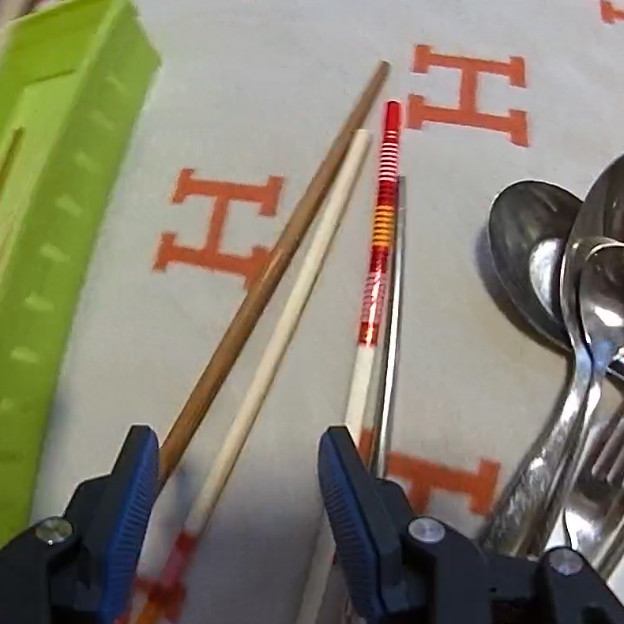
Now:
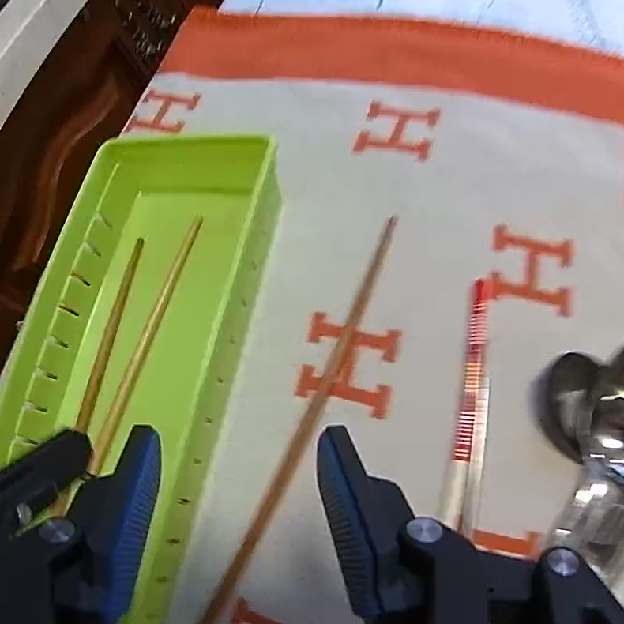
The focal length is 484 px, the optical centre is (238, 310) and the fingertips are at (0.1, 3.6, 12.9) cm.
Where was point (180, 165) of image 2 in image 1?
[51, 43]
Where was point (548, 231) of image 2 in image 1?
[491, 47]
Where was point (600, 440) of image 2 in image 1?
[587, 312]
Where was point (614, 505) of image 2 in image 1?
[615, 418]
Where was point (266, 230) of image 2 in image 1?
[125, 85]
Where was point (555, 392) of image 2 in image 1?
[509, 238]
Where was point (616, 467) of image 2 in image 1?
[619, 360]
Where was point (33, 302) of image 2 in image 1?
out of view
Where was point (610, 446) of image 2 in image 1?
[604, 324]
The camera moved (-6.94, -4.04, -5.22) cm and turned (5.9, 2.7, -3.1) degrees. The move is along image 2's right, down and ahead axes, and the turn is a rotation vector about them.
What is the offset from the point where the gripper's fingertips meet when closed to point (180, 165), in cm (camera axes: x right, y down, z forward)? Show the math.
Match in image 1: (51, 43)
Lens distortion: too large to triangulate
Depth ≈ 28.5 cm
Right of the camera ≈ -3.5 cm
Down from the camera ≈ -8.9 cm
From the fingertips = (right, down, depth) − fingertips = (-3.5, -8.9, 28.5) − (0.1, 3.6, 12.9) = (-3.6, -12.5, 15.6) cm
Between the fingers? no
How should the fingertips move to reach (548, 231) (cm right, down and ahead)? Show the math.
Match in image 1: (491, 47)
Lens distortion: too large to triangulate
Depth ≈ 22.0 cm
Right of the camera ≈ 16.8 cm
Down from the camera ≈ -4.3 cm
From the fingertips = (right, down, depth) − fingertips = (16.8, -4.3, 22.0) − (0.1, 3.6, 12.9) = (16.7, -7.9, 9.1) cm
Between the fingers? no
